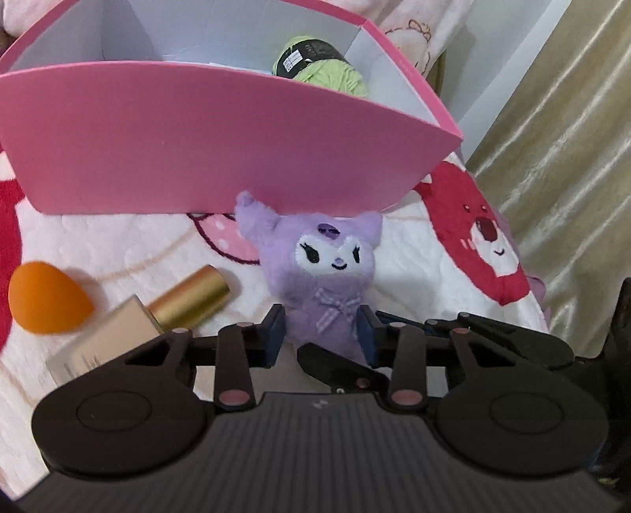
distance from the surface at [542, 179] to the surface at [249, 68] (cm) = 62.1
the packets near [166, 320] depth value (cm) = not in frame
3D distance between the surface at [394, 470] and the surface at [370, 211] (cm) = 20.8
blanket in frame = yes
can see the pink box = yes
